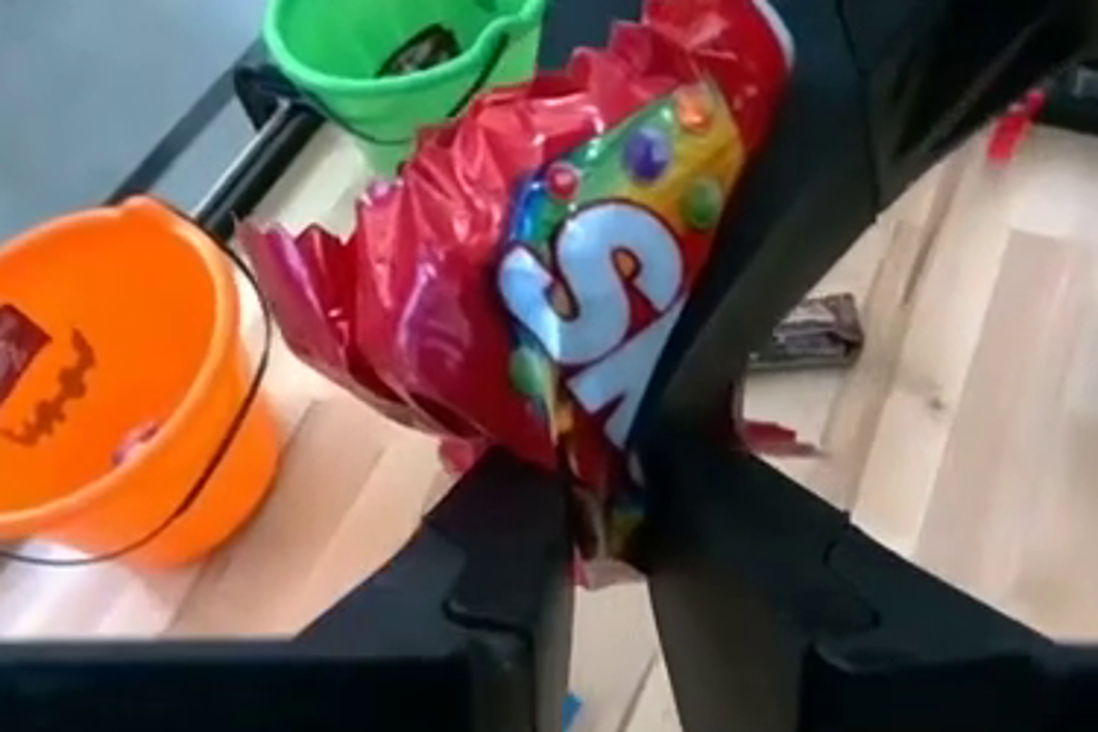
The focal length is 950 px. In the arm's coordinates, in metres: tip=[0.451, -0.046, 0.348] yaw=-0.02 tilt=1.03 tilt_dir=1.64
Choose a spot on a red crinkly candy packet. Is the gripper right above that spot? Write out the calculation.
Red crinkly candy packet: at (575, 244)
Where the gripper would land: (611, 443)
Gap right in the image ~ 0.000 m
Gap up in the image ~ -0.001 m
Image right, in the arm's axes = (cos(yaw), sin(yaw)) = (cos(-0.02), sin(-0.02)) = (1.000, -0.020)
Image up, in the arm's axes = (-sin(yaw), cos(yaw)) = (0.020, 1.000)
Move = gap right * image right + gap up * image up = 0.000 * (1.000, -0.020) + (-0.001) * (0.020, 1.000) = (0.000, -0.001) m
New position = tip + move = (0.451, -0.046) + (0.000, -0.001) = (0.451, -0.047) m
Length of the move = sqrt(0.000**2 + (-0.001)**2) = 0.001 m
Lined up (within 0.02 m)? 0.001 < 0.02, so yes
